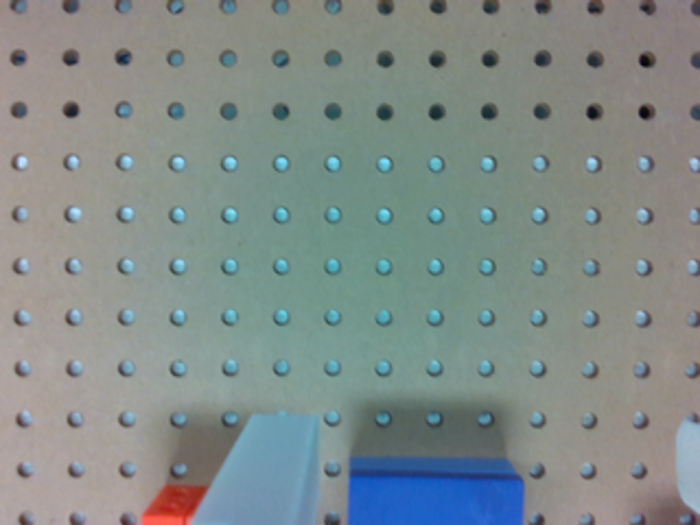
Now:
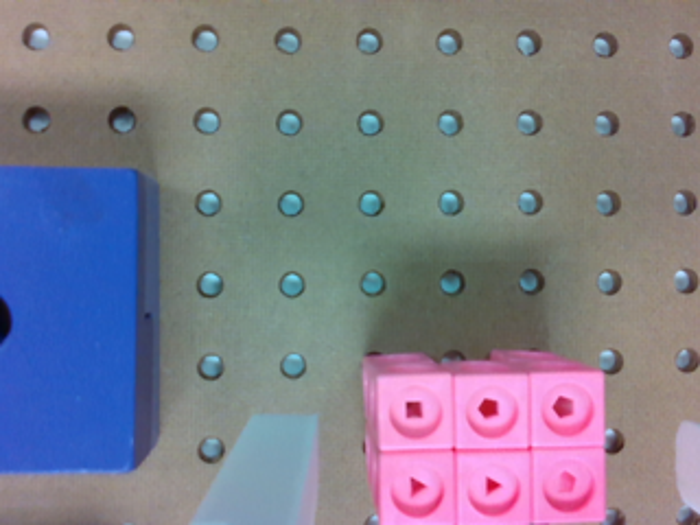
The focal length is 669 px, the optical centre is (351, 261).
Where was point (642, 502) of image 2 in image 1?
out of view
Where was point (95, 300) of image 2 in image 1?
out of view
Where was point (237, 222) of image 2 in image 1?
[554, 483]
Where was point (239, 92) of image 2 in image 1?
[557, 403]
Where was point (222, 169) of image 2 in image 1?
[546, 450]
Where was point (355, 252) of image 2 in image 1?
[628, 502]
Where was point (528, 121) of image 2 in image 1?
out of view
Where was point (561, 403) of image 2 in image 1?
out of view
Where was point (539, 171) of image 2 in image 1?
out of view
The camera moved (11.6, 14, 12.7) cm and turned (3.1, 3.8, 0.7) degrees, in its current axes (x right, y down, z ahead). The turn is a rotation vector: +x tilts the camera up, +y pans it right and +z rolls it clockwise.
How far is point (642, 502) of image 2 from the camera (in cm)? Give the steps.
Same point in image 1: out of view, so can't triangulate
Estimated depth ~ 21.9 cm
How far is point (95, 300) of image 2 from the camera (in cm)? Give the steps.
Same point in image 1: out of view, so can't triangulate
Estimated depth ~ 17.6 cm
